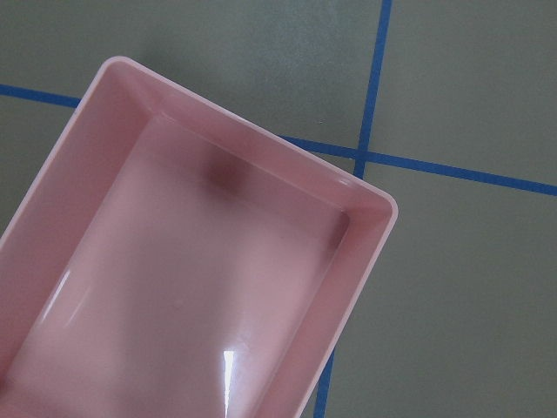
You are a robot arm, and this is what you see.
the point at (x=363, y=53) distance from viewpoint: 40.9 centimetres
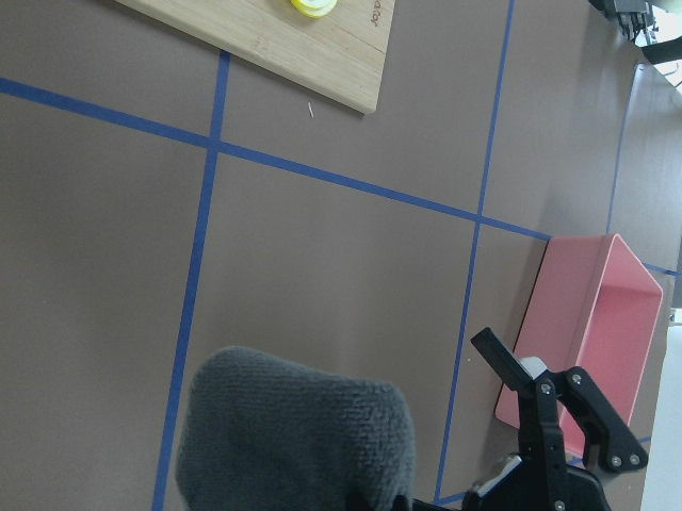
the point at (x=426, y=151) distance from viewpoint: 60.0 centimetres
